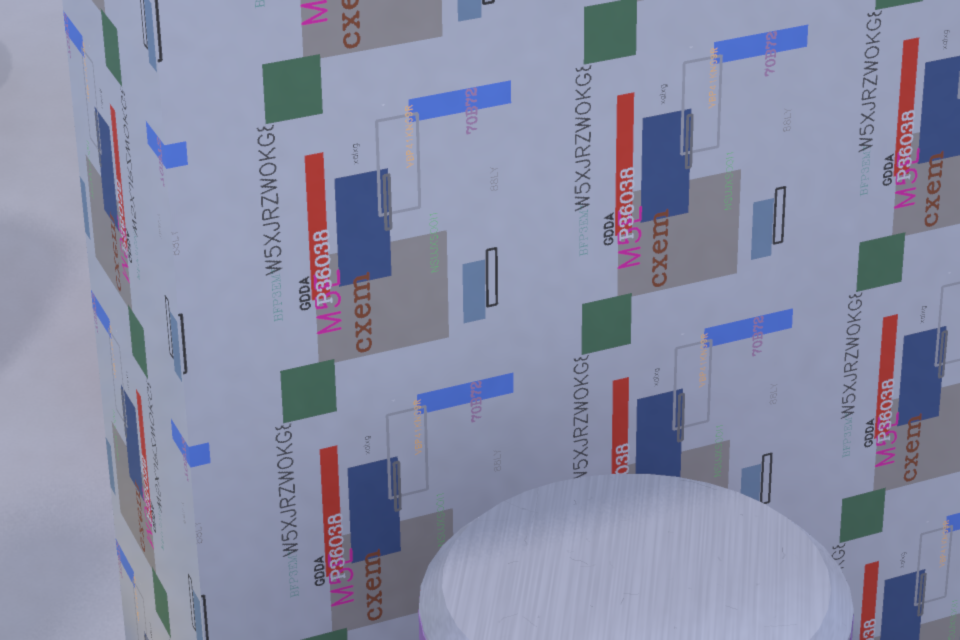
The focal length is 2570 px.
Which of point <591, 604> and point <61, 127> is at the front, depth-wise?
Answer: Between point <591, 604> and point <61, 127>, the one closer to the camera is point <591, 604>.
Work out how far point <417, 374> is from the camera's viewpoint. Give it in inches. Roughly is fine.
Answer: Measured from the camera, point <417, 374> is 19 inches away.
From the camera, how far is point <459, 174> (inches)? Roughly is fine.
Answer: Point <459, 174> lies at roughly 18 inches from the camera.
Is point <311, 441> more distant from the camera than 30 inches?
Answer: No.
